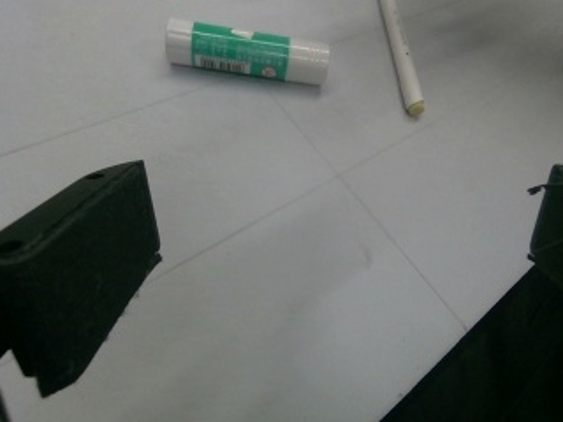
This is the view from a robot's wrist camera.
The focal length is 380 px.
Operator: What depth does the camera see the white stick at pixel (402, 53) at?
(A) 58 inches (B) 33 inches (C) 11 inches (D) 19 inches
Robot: C
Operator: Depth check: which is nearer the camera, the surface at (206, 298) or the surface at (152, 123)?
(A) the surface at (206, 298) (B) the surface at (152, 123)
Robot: A
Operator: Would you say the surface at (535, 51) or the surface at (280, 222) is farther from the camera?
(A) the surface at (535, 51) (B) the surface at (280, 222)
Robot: A
